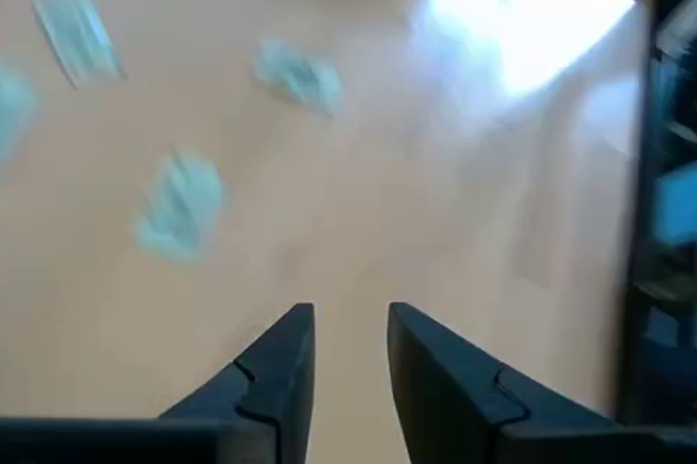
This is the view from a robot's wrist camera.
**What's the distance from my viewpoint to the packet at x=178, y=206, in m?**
0.275 meters

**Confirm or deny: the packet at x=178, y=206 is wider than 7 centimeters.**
No

